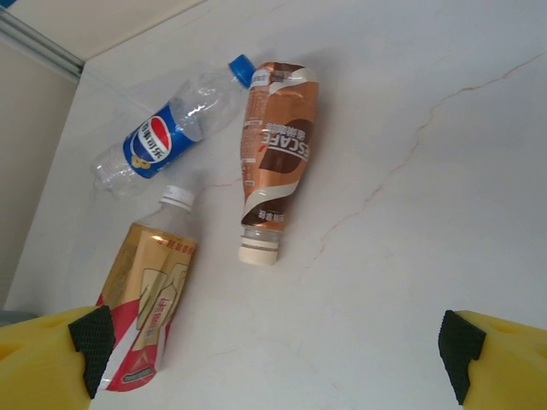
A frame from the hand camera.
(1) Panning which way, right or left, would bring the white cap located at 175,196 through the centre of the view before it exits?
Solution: Left
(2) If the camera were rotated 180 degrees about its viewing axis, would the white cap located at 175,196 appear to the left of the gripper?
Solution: No
